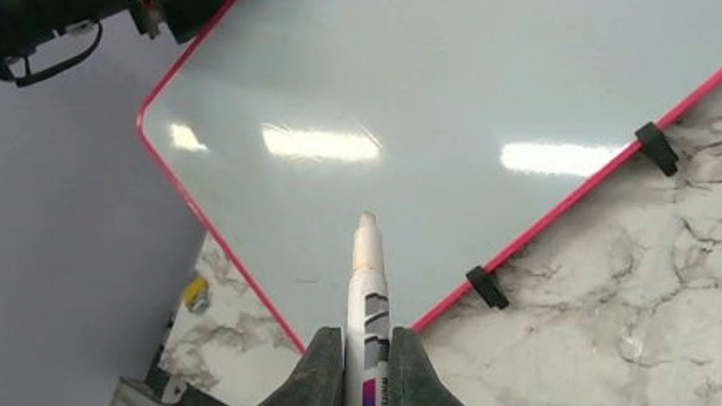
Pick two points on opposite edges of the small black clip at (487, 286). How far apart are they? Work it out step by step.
True size ≈ 3.7 cm
Opposite edges: (473, 268), (504, 307)
Apparent size = √((504 - 473)² + (307 - 268)²) = 50 px
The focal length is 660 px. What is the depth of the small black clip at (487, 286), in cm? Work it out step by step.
Depth = focal length × true size / apparent size = 660 × 3.7 / 50 = 48.8 cm
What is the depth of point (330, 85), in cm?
50.5
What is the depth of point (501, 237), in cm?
47.5
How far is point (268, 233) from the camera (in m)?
0.539
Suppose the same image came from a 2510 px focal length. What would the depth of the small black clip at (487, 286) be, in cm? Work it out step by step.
Depth = focal length × true size / apparent size = 2510 × 3.7 / 50 = 185.7 cm
